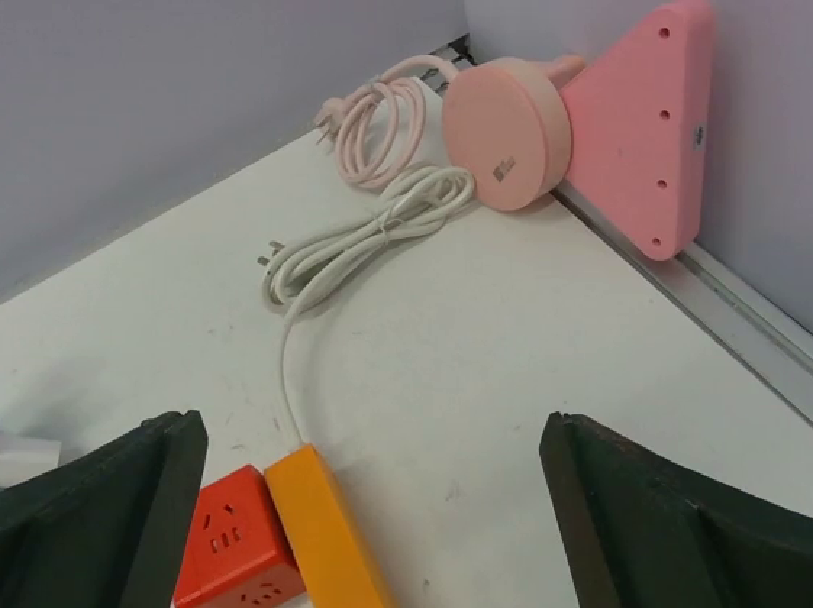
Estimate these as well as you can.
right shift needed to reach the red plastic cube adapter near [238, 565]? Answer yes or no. No.
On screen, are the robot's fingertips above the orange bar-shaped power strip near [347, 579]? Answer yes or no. Yes.
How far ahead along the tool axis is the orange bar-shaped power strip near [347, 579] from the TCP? About 1.0 inches along the axis.
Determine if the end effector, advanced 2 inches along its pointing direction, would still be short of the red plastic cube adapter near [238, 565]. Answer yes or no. No.
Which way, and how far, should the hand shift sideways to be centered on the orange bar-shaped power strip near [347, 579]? 0.6 inches left, roughly.
